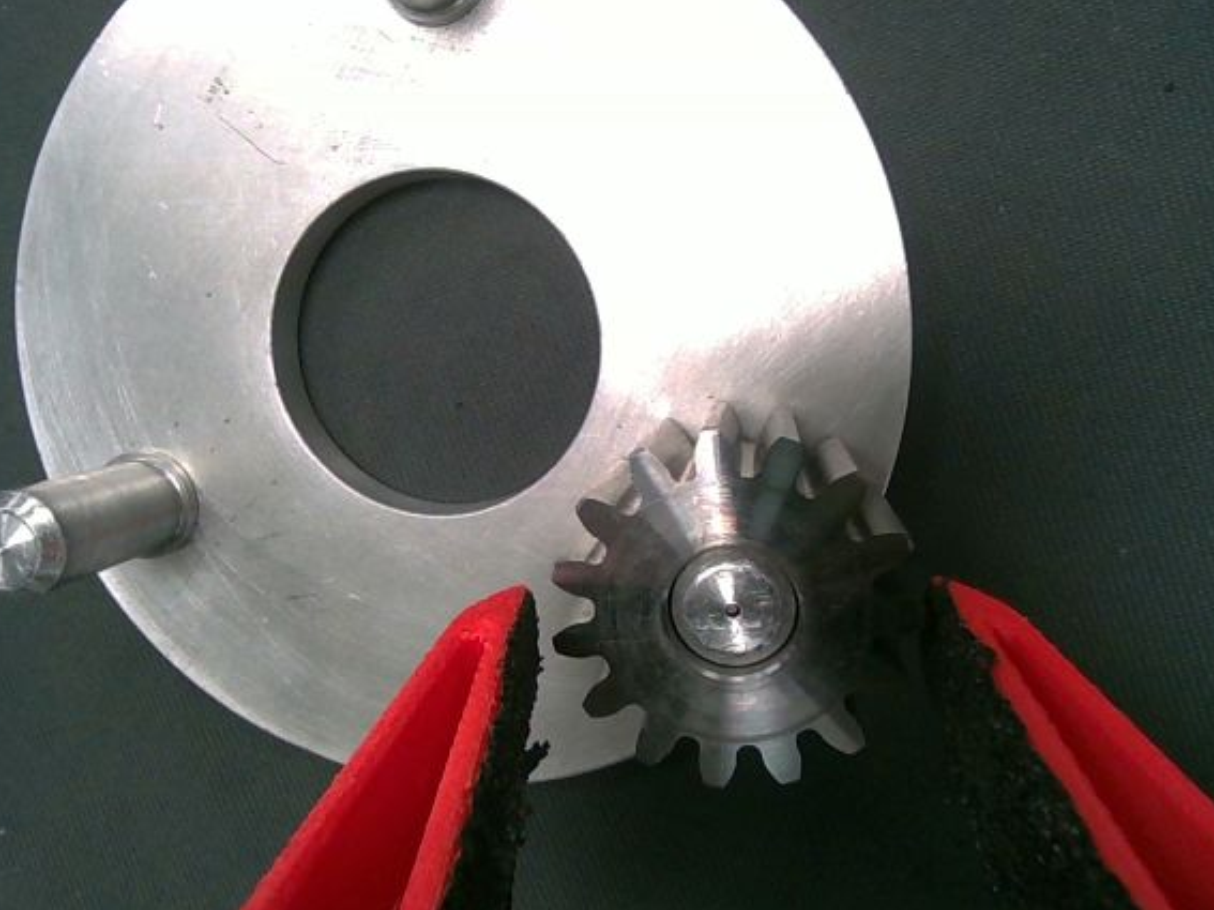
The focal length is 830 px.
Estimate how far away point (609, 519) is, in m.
0.092
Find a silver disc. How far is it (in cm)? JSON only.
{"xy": [630, 80], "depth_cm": 11.1}
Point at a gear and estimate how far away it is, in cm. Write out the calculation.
Position in the image: (739, 557)
Endpoints: (590, 560), (871, 628)
Size in the image = sqrt((871 - 590)^2 + (628 - 560)^2) = 289 px
True size ≈ 3.2 cm
Depth = focal length * true size / size in the image = 830 * 3.2 / 289 = 9.2 cm
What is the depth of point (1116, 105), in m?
0.112
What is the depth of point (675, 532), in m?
0.089
